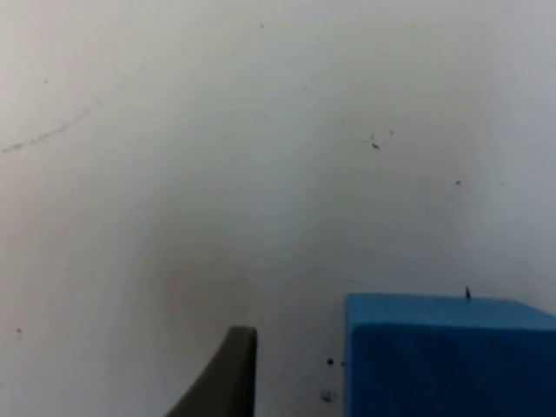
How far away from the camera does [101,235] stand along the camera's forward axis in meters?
0.16

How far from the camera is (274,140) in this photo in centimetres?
15.7

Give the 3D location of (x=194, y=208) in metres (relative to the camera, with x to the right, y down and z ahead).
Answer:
(-0.025, -0.005, 0.159)

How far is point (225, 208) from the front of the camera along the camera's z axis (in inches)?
6.22

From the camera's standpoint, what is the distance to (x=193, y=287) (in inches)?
6.25

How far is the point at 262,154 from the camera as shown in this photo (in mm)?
157

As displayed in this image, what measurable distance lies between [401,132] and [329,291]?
0.166ft

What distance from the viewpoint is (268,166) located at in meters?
0.16

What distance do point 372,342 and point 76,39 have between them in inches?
5.00

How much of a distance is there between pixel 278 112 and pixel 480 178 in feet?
0.20

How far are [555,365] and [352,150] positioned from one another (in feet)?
0.25

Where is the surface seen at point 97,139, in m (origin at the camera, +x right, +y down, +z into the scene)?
(-0.055, -0.026, 0.162)

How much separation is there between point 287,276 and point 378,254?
1.07 inches

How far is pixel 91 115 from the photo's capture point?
0.16 meters

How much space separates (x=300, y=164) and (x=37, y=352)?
0.323ft

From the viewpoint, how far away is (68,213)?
0.535 ft

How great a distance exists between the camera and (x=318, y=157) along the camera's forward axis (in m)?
0.15

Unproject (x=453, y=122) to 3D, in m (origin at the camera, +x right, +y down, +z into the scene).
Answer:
(0.050, -0.029, 0.151)
